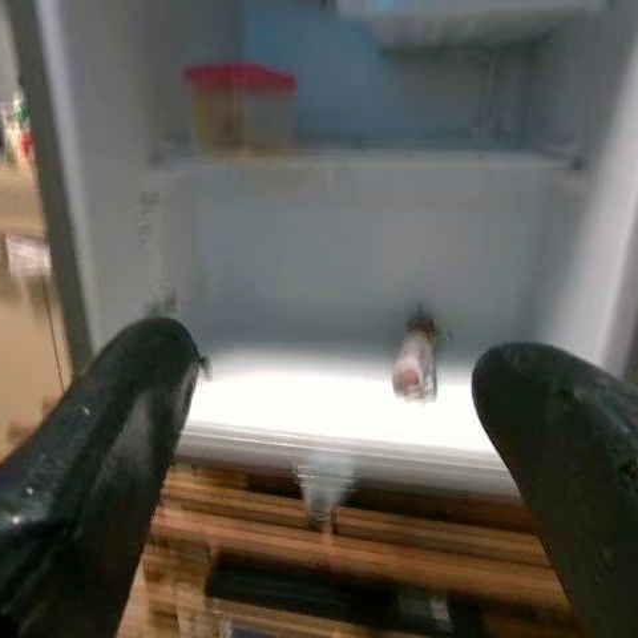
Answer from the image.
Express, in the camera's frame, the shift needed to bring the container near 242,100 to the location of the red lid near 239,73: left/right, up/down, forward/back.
left 0.1cm; up 1.7cm; back 0.9cm
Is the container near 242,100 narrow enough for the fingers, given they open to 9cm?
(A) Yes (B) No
A
